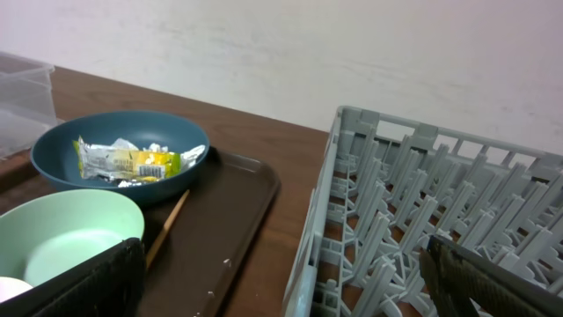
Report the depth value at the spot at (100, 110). 0.540 m
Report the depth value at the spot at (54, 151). 0.357 m
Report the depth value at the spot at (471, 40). 0.489 m
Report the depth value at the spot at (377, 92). 0.562 m
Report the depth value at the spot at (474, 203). 0.427 m
